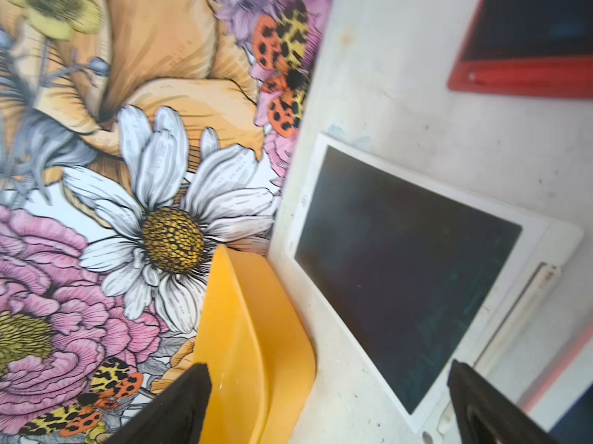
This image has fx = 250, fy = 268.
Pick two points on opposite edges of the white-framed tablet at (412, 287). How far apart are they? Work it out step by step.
Physical size ≈ 15.0 cm
Opposite edges: (379, 380), (450, 185)
Size in pixels = √((450 - 379)² + (380 - 185)²) = 208 px
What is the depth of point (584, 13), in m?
0.122
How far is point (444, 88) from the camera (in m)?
0.175
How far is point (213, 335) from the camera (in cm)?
42.9
